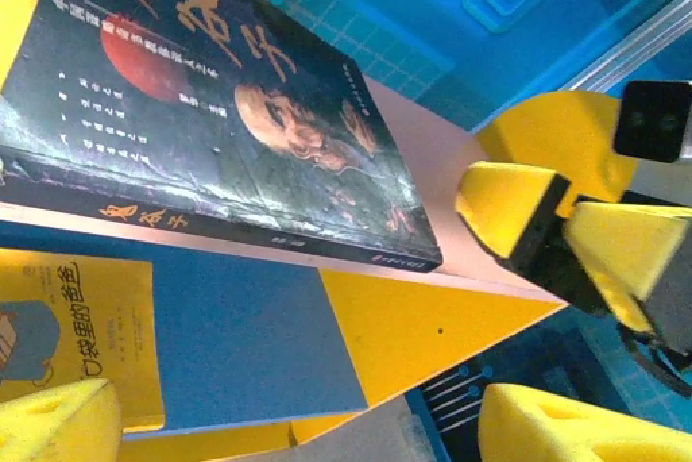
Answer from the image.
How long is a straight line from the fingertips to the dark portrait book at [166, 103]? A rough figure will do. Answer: ~126 millimeters
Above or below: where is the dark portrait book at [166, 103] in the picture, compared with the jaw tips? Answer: above
